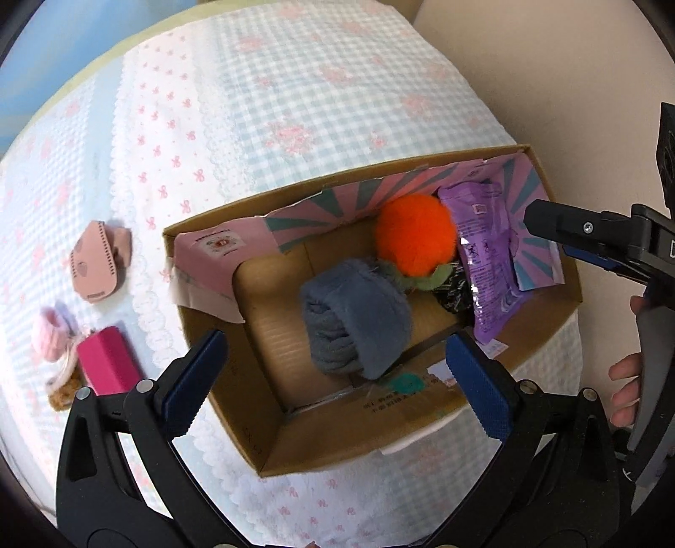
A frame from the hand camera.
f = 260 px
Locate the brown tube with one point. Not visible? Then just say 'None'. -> None
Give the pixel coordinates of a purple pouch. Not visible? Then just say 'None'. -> (484,261)
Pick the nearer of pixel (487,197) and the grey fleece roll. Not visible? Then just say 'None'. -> the grey fleece roll
